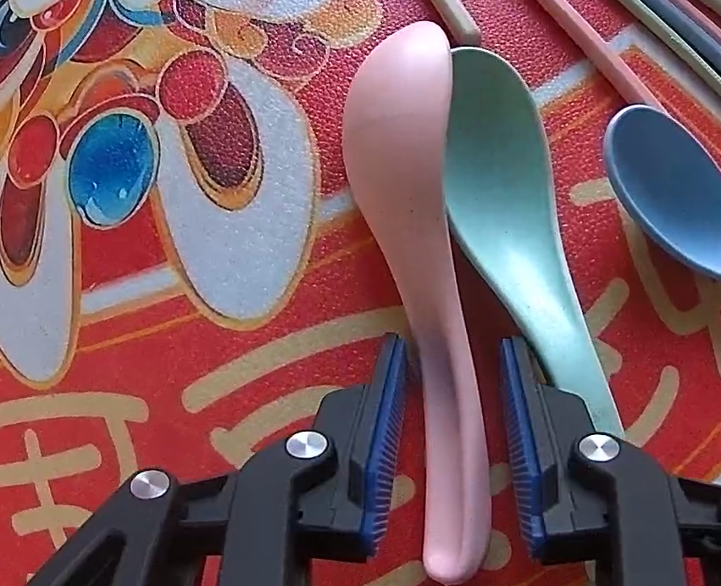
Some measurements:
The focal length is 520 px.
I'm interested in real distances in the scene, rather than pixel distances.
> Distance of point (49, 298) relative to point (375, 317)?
103 mm
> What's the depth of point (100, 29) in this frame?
162 mm
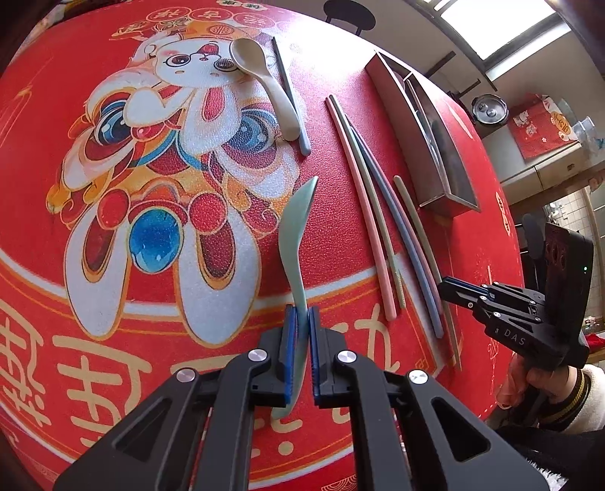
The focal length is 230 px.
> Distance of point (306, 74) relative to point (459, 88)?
1642 mm
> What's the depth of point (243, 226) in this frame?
143 mm
